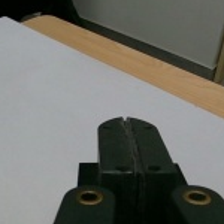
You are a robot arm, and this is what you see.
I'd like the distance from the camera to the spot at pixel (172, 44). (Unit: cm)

161.6 centimetres.

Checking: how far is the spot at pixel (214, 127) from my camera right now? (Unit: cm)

37.8 centimetres.

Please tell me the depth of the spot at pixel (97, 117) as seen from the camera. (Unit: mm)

384 millimetres.

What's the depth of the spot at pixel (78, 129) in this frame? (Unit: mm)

366 millimetres.

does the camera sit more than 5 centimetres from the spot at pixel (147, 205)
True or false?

True.

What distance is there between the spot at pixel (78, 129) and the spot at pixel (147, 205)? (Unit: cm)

29.2 centimetres.

